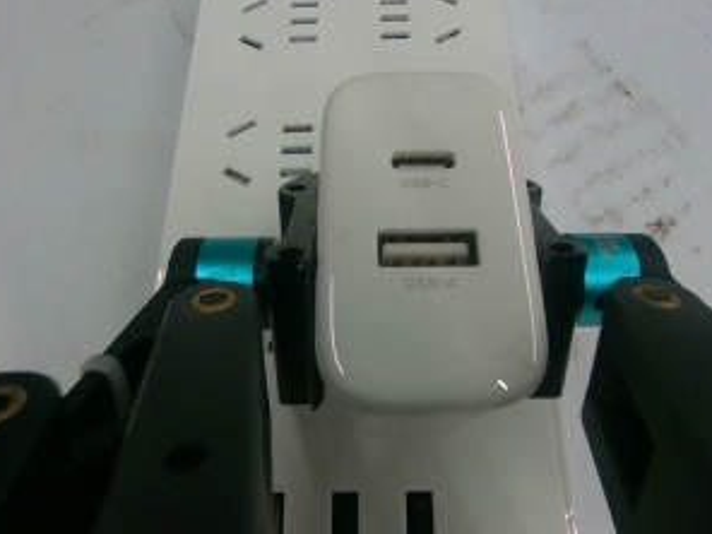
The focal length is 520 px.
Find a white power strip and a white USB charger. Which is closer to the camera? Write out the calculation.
White power strip: pixel (333, 27), depth ~ 14.5 cm
White USB charger: pixel (431, 258), depth ~ 8.8 cm
Depths: 8.8 < 14.5
Closer: white USB charger
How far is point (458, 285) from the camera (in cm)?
8.4
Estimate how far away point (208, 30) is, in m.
0.147
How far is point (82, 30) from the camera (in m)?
0.188
